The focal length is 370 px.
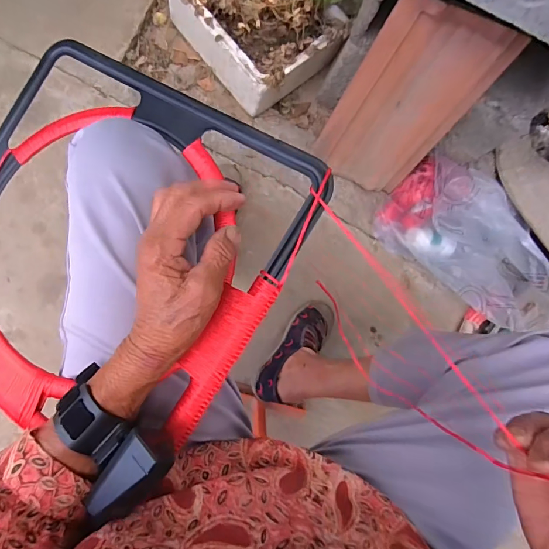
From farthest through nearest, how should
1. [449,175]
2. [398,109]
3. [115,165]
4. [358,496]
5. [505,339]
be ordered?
[449,175] > [398,109] > [505,339] > [358,496] > [115,165]

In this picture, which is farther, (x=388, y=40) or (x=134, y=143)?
(x=388, y=40)

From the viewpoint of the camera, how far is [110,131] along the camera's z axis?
11.29 inches

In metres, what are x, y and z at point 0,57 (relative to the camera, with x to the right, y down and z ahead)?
(-0.580, -0.456, 0.705)

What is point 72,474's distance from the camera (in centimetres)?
24.2

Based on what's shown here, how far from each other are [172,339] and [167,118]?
21.0 cm

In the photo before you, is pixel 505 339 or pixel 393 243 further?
pixel 393 243

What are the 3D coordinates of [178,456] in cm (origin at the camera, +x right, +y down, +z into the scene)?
(-8.7, 15.9, 31.4)

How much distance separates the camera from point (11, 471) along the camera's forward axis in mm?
232

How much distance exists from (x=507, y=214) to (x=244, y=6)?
2.175 feet

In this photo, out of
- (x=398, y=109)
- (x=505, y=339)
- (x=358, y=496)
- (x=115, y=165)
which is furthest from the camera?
(x=398, y=109)

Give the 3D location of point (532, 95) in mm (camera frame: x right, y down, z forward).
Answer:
(449, -320, 755)

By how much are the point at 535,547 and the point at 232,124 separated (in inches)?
15.53

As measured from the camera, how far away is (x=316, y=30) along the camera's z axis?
0.774m

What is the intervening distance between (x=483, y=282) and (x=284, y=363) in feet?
1.474

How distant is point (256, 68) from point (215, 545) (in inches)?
29.88

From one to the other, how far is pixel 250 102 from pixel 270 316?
1.504ft

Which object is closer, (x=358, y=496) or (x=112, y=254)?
(x=112, y=254)

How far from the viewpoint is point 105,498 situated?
0.235m

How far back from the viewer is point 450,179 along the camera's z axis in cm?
81.5

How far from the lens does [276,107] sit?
34.09 inches

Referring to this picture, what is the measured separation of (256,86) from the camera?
741 mm

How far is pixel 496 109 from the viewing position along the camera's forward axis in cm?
77.0
